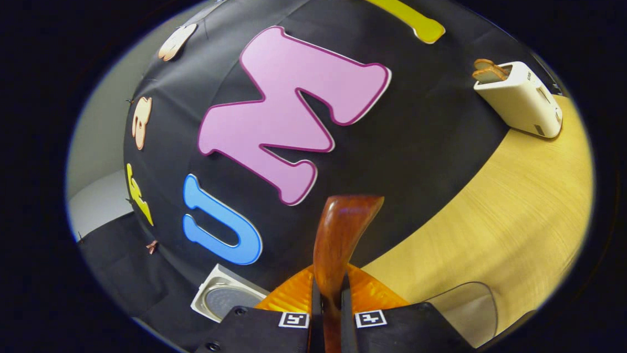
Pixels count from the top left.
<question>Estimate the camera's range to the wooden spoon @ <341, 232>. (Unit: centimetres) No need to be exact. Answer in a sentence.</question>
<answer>From the lens, the wooden spoon @ <341, 232> is about 8 centimeters away.</answer>
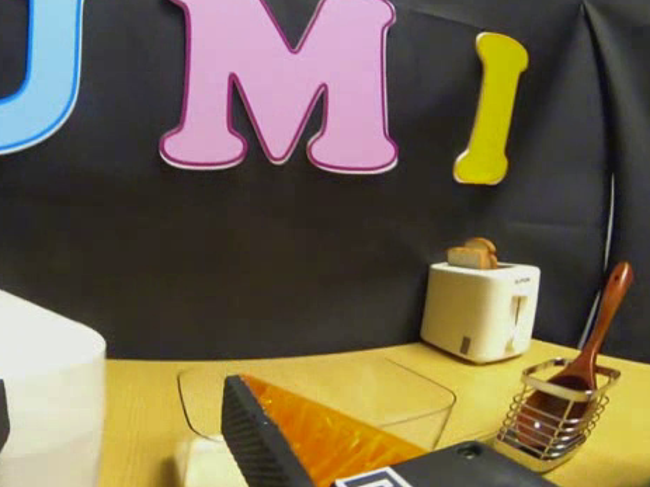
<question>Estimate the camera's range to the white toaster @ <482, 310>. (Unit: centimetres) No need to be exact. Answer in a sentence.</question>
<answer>From the lens, the white toaster @ <482, 310> is about 72 centimeters away.</answer>
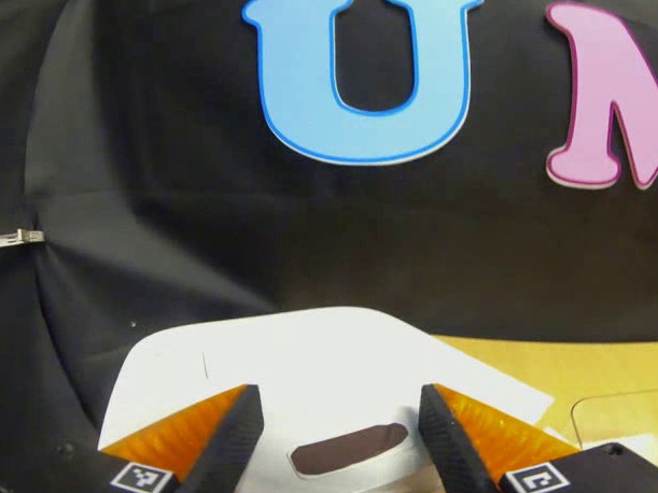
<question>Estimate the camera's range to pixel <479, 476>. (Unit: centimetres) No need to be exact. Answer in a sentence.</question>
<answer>From the lens, pixel <479, 476> is about 7 centimeters away.</answer>
